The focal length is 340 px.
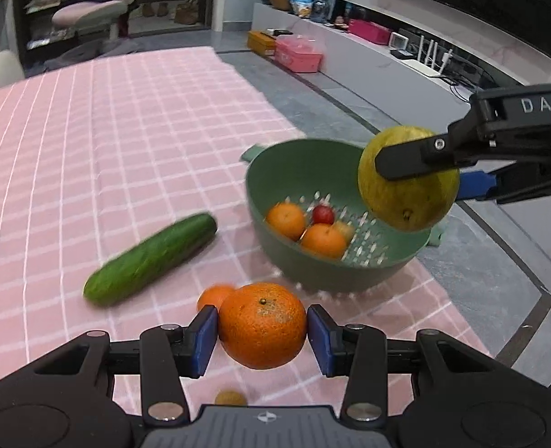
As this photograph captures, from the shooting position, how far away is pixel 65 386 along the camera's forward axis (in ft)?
0.20

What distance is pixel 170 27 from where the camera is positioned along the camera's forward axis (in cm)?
269.8

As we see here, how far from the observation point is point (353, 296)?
0.34 meters

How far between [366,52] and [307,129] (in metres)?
0.69

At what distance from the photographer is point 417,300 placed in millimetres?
352

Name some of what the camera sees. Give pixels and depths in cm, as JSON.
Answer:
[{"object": "green colander", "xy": [291, 170], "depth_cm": 40.8}, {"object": "pink checked tablecloth", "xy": [83, 147], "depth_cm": 47.1}, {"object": "pear", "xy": [409, 198], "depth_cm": 16.9}, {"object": "small brown fruit", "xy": [230, 397], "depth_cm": 24.1}, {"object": "cucumber", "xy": [151, 265], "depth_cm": 30.5}]

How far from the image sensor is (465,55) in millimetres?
1409

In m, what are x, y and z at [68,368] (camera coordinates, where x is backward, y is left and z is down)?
(-0.078, 0.059, 0.041)

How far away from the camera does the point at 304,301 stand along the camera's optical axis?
1.089 feet

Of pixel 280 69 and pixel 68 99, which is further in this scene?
pixel 280 69

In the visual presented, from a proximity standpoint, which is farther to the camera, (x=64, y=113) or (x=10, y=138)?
(x=64, y=113)

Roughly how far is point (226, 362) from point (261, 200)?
0.561 feet

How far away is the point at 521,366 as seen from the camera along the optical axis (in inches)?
28.79

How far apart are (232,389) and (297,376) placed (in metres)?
0.06

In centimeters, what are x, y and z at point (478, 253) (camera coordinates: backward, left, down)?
(-103.3, -71.1, 9.7)

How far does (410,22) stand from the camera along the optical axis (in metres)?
1.61

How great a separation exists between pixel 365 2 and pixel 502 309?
1.97 metres

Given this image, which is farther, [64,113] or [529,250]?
[529,250]
